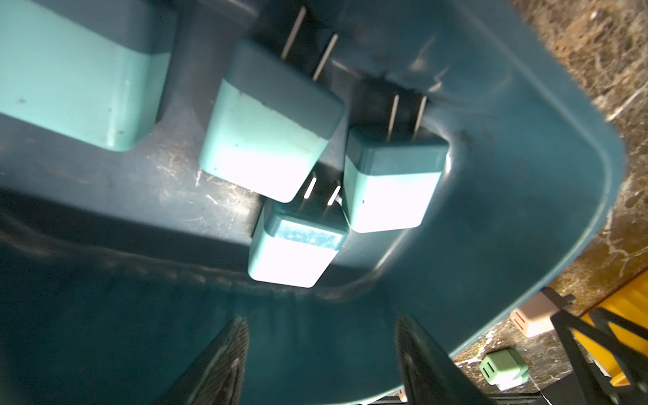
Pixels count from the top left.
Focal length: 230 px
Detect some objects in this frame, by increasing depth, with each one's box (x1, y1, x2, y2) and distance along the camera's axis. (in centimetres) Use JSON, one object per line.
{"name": "teal and white charger", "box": [0, 0, 176, 152], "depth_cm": 6.1}
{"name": "teal and white charger", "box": [199, 7, 345, 202], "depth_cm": 7.7}
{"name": "teal and white charger", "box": [343, 95, 449, 233], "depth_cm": 9.8}
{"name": "dark teal plastic bin", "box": [0, 0, 625, 405], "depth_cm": 12.1}
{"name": "green power adapter", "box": [479, 348, 529, 390], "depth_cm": 32.1}

